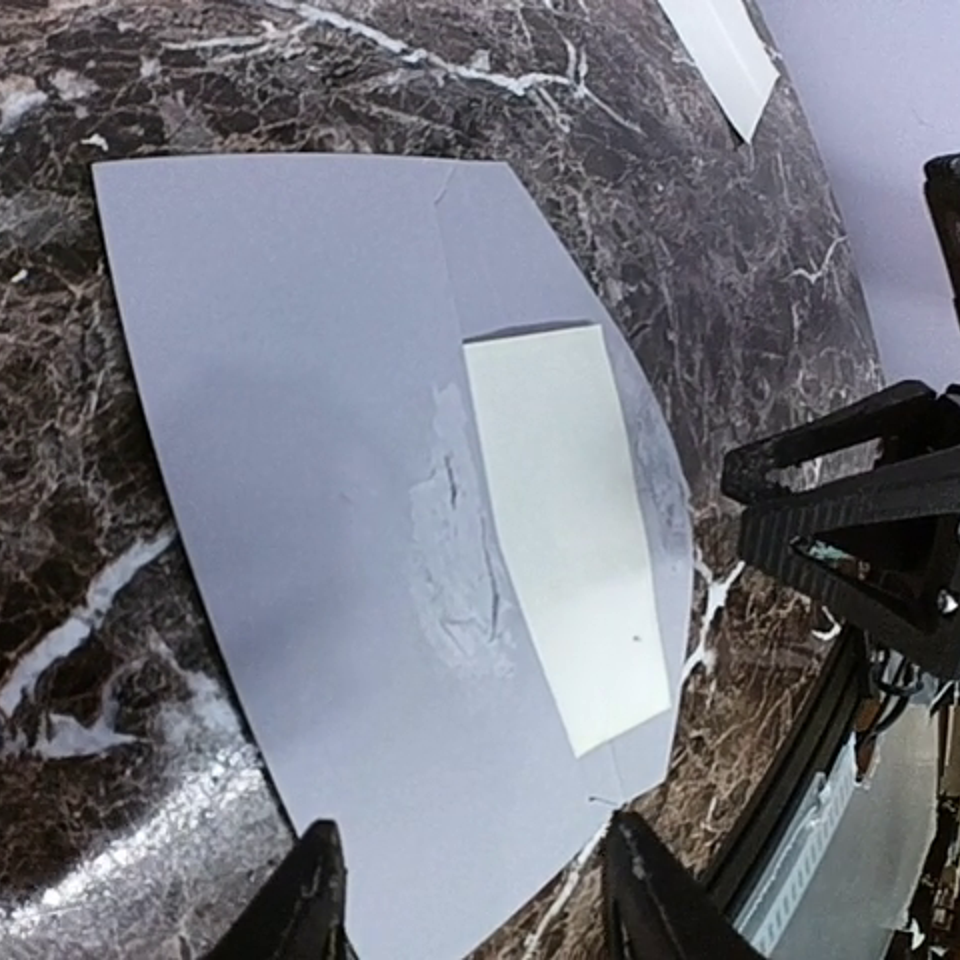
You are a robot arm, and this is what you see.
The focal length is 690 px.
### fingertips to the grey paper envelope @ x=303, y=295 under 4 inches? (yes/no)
no

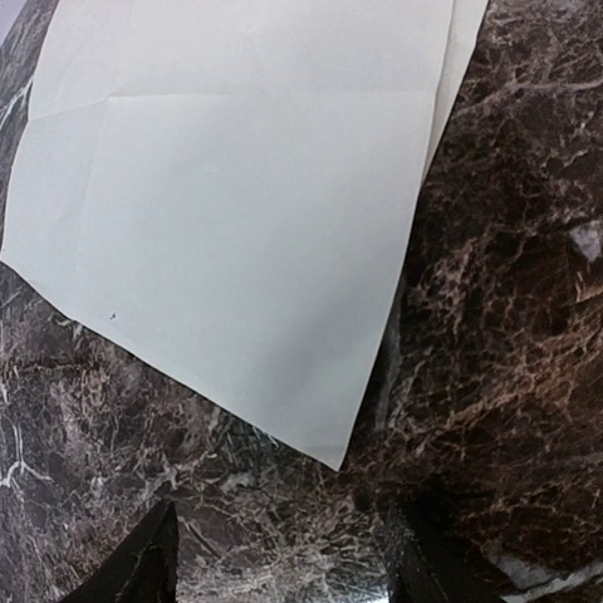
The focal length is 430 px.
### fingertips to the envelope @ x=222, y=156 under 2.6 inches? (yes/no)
no

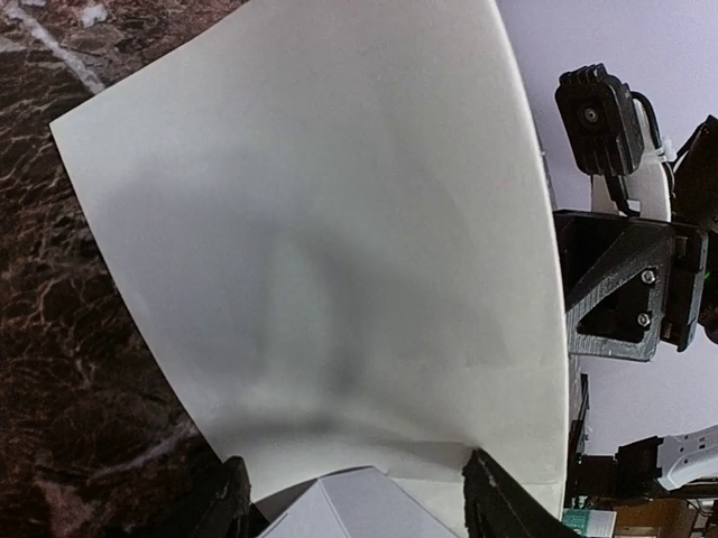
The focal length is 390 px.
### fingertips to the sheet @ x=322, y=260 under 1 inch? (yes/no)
no

